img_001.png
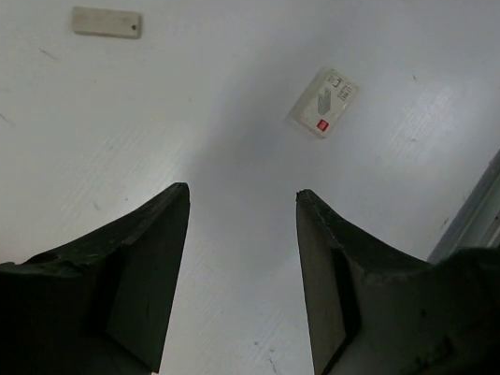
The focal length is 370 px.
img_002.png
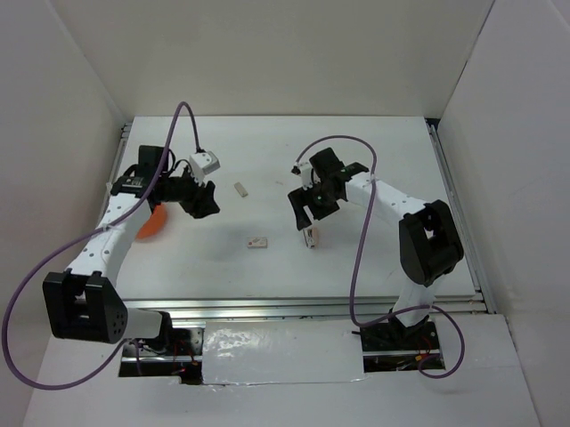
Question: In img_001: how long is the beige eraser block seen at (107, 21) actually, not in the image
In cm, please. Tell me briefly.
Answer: around 5.7 cm

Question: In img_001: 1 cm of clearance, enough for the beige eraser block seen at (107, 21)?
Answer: nope

